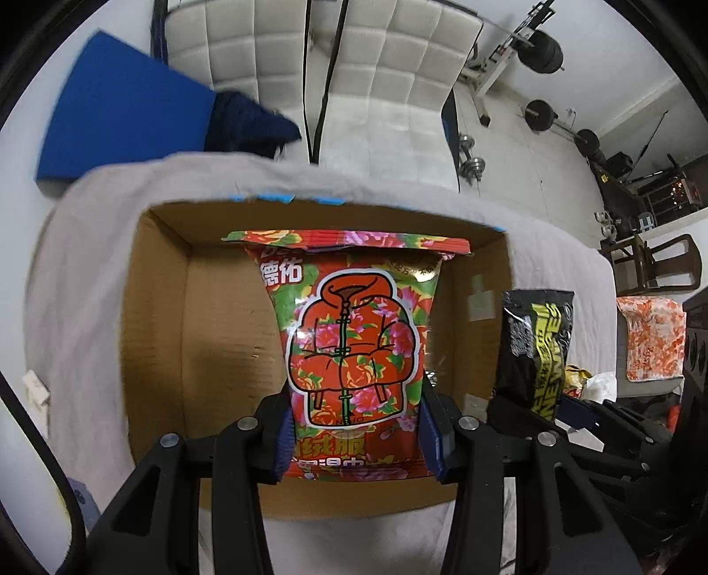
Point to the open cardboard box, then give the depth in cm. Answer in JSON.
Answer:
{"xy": [221, 336], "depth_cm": 25.4}

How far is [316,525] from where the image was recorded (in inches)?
9.34

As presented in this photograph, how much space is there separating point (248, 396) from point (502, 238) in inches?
11.74

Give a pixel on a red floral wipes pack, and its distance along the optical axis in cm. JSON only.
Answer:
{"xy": [354, 345], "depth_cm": 9.0}

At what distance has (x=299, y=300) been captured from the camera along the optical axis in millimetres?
90

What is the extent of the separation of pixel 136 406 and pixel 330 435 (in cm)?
18.7

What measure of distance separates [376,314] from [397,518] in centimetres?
32.3

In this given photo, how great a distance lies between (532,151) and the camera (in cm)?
143.3

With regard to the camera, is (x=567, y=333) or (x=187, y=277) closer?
(x=567, y=333)

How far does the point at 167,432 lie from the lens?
0.631 feet

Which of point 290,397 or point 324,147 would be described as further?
point 324,147

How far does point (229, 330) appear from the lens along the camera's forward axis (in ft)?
0.84

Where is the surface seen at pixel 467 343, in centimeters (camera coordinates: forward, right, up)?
(27.5, 12.1, -4.9)

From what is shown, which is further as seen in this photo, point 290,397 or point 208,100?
point 208,100

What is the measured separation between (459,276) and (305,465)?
266 millimetres

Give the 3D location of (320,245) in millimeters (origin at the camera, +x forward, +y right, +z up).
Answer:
(86, -12, 17)

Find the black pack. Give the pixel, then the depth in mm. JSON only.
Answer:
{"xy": [538, 349], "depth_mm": 160}

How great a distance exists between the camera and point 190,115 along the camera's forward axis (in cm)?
42.6

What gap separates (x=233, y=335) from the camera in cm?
25.7

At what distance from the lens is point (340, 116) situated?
0.67 metres
